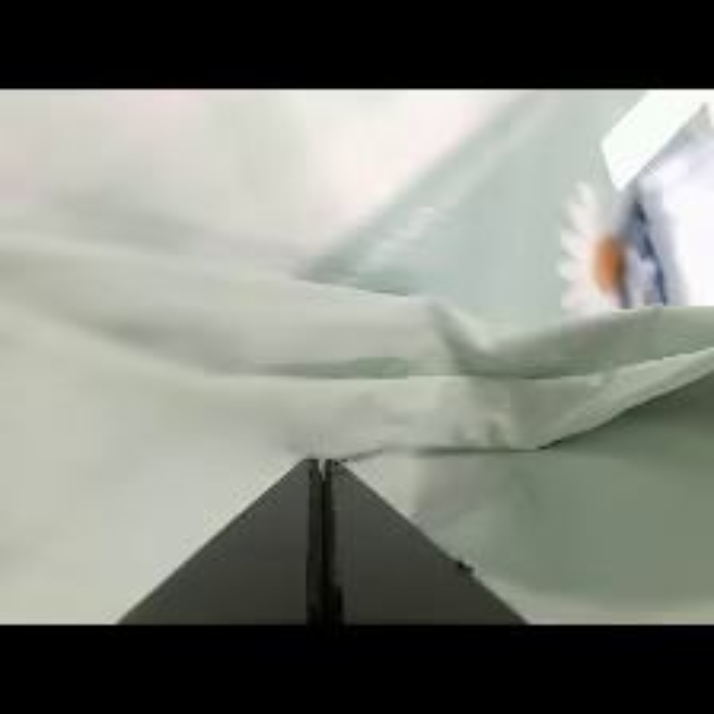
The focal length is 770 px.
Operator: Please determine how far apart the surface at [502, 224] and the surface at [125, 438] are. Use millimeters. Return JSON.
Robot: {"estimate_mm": 258}
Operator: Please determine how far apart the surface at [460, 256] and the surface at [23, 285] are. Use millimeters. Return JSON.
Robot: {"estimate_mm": 242}
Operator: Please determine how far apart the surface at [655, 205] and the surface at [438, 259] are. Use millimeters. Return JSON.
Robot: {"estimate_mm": 219}
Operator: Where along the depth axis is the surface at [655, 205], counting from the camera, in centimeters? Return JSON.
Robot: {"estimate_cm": 54.3}
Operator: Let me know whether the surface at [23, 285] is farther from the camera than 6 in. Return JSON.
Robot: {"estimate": true}
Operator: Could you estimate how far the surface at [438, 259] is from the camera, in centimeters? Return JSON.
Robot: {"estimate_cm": 41.8}
